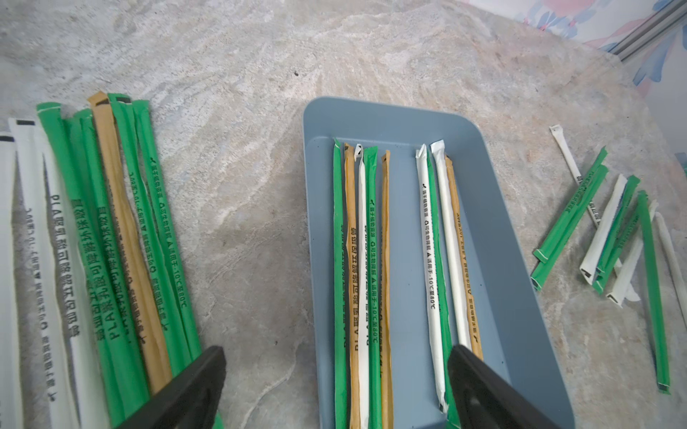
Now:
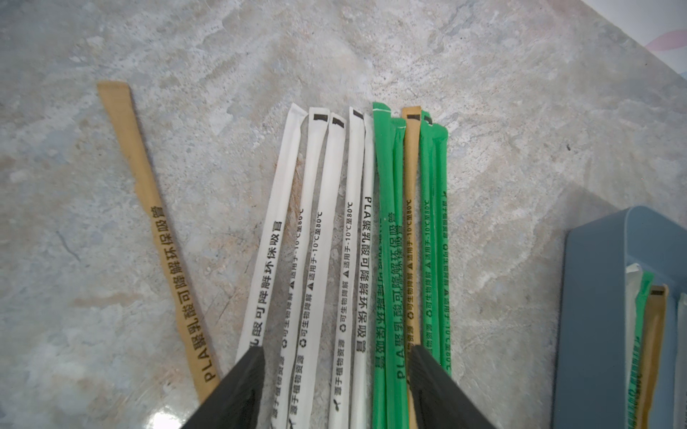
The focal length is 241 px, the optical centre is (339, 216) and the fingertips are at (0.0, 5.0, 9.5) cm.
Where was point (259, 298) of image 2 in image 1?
out of view
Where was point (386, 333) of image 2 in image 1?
[104, 306]
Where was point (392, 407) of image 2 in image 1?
[126, 369]
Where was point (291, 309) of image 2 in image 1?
out of view
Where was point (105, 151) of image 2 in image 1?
out of view
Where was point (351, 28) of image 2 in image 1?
[6, 42]
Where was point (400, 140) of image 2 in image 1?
[87, 129]
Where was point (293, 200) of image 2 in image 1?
out of view
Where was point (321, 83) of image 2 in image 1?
out of view
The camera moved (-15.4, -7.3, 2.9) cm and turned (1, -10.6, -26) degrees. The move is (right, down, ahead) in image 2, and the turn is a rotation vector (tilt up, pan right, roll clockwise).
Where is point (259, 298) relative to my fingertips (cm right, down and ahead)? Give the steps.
In image 1: out of view, so can't triangulate
Depth by eye ≈ 13.8 cm
Right of the camera ≈ -4.6 cm
Down from the camera ≈ 4.4 cm
From the fingertips = (right, down, depth) - fingertips = (-4.6, 4.4, 13.8) - (0.0, 5.0, 9.5) = (-4.6, -0.6, 4.3) cm
Between the fingers? no
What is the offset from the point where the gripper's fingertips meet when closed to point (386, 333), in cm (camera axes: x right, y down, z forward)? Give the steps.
In image 1: (104, 306)
Lens distortion: small
With the camera's turn undone = (104, 306) rotated by (-1, 10.6, 26) degrees = (164, 210)
Parallax in x = 164 - 386 = -222 px
Pixels from centre = 164 - 339 = -175 px
Depth = (focal length · move right - pixels from centre · move ahead) / parallax = (241 · (-15.4) - (-175) · 2.9) / (-222) = (-3711.4 - (-507.5)) / (-222) = -3203.9 / (-222) = 14.4 cm
Right of the camera ≈ 2.8 cm
Down from the camera ≈ 6.5 cm
From the fingertips = (right, down, depth) - fingertips = (2.8, 6.5, 14.4) - (0.0, 5.0, 9.5) = (2.8, 1.5, 4.9) cm
Between the fingers? no
